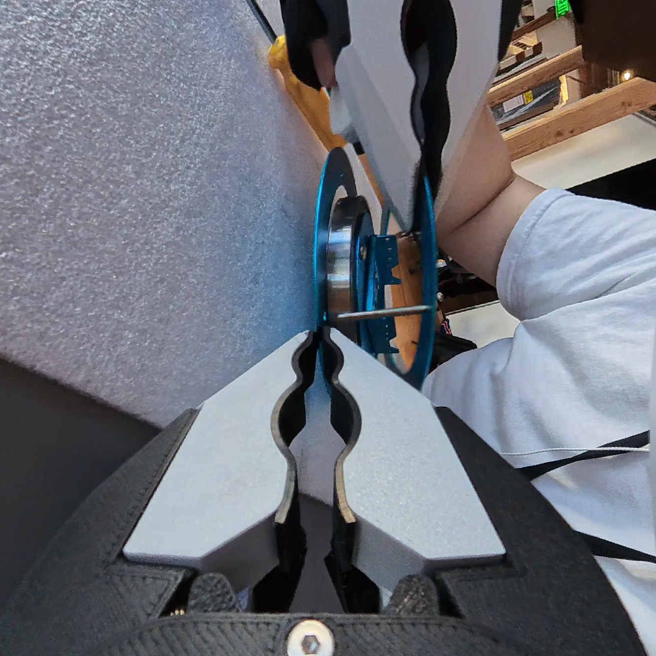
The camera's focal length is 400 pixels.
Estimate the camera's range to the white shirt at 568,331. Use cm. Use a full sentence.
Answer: The range from the camera to the white shirt at 568,331 is 30.4 centimetres.
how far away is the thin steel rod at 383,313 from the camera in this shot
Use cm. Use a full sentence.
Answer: The thin steel rod at 383,313 sits 14.3 centimetres from the camera.
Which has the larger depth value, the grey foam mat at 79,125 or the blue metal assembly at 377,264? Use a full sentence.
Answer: Of the grey foam mat at 79,125 and the blue metal assembly at 377,264, the one sitting further away is the blue metal assembly.
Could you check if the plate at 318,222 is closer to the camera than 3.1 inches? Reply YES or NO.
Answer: NO
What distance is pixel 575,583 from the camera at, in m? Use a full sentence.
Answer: Seen from the camera, pixel 575,583 lies at a depth of 0.057 metres.
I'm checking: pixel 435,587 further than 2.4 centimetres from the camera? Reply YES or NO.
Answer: YES
